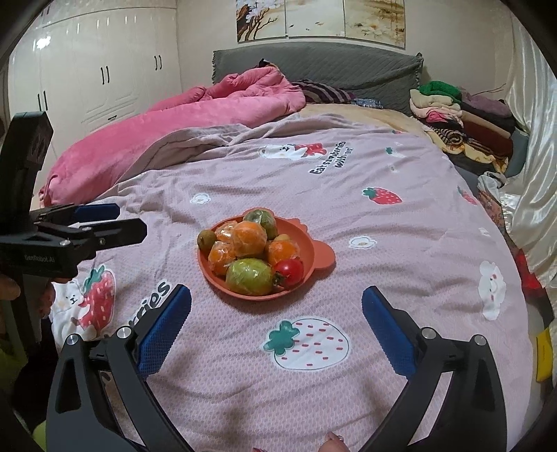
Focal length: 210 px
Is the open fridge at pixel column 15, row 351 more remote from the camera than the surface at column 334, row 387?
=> I can't find the open fridge in this picture.
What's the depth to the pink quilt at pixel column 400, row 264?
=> 21.8 centimetres
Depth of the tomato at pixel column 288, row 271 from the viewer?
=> 19.4 centimetres
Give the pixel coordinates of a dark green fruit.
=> column 263, row 218
